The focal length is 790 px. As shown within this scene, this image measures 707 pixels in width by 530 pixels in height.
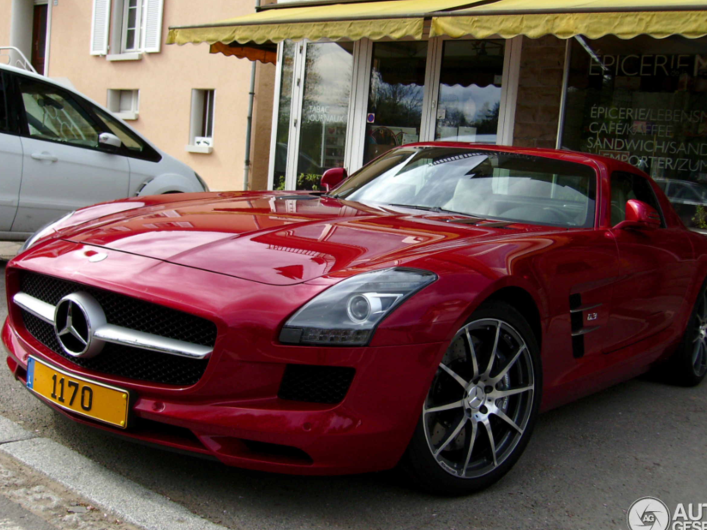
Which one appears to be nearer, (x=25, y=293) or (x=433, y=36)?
(x=25, y=293)

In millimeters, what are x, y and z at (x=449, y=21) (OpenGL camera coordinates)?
(908, 2303, -7394)

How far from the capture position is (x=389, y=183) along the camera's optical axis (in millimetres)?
4231

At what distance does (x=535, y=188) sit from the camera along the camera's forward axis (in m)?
3.95

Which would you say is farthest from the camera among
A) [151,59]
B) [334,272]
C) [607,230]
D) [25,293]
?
[151,59]

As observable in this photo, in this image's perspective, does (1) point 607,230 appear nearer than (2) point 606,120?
Yes

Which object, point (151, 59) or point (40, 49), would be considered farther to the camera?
point (40, 49)

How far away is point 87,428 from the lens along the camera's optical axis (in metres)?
2.65

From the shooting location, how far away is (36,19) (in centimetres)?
1906

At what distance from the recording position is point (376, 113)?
35.5ft

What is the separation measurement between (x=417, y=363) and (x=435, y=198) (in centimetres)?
166

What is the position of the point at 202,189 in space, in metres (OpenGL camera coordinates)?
(-1.53, 0.76, -7.93)

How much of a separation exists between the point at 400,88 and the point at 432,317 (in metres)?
8.46

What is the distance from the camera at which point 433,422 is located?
2.70 m

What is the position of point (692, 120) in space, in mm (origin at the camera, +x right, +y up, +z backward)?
(3584, 1525, -8272)

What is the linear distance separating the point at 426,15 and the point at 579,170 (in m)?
4.02

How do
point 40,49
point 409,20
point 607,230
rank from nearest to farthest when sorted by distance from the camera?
point 607,230, point 409,20, point 40,49

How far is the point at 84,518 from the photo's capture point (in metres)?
2.37

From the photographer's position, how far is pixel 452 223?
340cm

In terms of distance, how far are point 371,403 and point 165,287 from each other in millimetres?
751

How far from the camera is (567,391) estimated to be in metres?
3.37

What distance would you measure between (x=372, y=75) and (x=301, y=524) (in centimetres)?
906

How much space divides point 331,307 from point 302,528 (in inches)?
27.5
